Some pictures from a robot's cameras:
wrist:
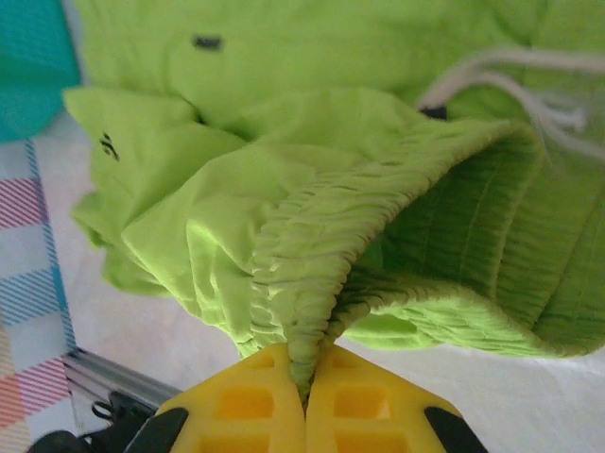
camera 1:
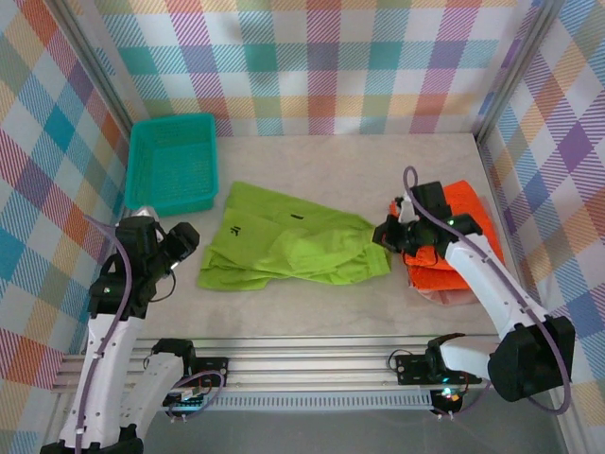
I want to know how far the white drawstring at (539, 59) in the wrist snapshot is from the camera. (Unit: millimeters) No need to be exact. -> 176mm from the camera.
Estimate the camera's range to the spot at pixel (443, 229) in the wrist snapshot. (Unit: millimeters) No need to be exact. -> Close to 178mm.
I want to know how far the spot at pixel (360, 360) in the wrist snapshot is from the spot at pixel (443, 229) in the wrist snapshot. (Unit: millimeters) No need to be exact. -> The distance is about 115mm.
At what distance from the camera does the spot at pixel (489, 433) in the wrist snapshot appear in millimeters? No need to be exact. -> Depth: 222mm.
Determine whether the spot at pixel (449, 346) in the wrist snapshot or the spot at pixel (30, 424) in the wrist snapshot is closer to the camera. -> The spot at pixel (449, 346) in the wrist snapshot is closer to the camera.
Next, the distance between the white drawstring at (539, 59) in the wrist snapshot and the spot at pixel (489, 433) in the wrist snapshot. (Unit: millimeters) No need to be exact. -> Looks like 210mm.
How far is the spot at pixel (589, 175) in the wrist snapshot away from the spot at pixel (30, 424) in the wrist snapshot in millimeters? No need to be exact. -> 893mm
